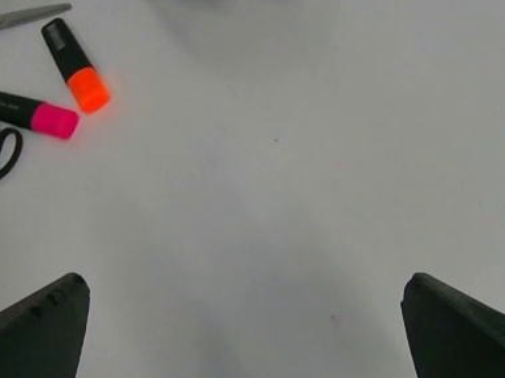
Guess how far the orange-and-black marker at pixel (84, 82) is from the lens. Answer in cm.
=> 43 centimeters
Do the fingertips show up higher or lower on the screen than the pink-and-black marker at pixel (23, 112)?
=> Lower
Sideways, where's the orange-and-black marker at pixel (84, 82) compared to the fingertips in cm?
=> Left 13 centimeters
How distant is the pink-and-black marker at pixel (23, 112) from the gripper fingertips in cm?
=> 36 centimeters
